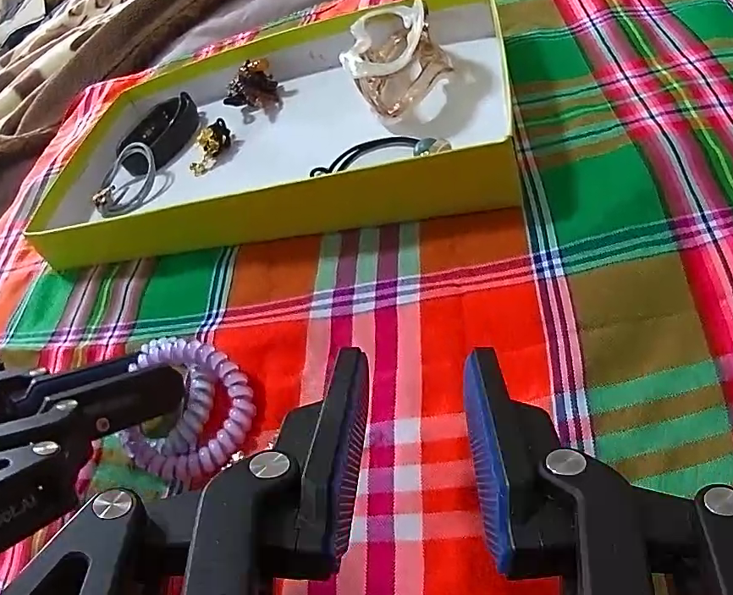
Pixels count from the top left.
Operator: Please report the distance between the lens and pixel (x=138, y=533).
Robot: roughly 2.8 inches
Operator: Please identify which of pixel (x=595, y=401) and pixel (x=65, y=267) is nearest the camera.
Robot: pixel (x=595, y=401)
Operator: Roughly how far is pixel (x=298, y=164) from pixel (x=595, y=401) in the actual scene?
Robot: roughly 7.1 inches
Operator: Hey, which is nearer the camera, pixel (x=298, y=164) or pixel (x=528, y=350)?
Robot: pixel (x=528, y=350)
